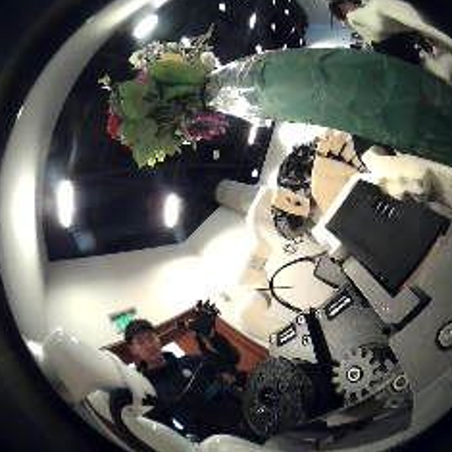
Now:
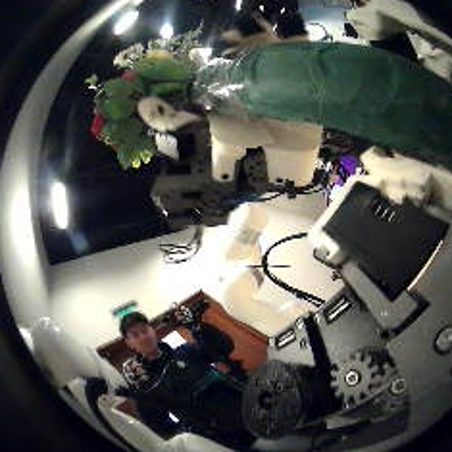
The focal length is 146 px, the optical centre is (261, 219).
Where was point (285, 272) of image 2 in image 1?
[289, 292]
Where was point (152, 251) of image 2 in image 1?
[156, 259]
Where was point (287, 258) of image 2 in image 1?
[291, 280]
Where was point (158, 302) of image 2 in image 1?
[160, 311]
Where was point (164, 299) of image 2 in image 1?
[165, 308]
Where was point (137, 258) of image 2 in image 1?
[140, 265]
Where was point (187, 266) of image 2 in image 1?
[190, 277]
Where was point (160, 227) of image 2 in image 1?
[165, 237]
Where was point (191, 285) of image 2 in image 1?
[193, 297]
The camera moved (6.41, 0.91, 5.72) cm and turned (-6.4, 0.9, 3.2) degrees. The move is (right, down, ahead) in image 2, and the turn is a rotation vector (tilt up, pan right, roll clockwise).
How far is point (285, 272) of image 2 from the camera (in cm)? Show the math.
Same point in image 1: (289, 292)
Lens distortion: too large to triangulate
Estimated depth ≈ 209.1 cm
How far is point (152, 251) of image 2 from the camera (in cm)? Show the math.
Same point in image 1: (156, 259)
Lens distortion: too large to triangulate
Estimated depth ≈ 220.3 cm
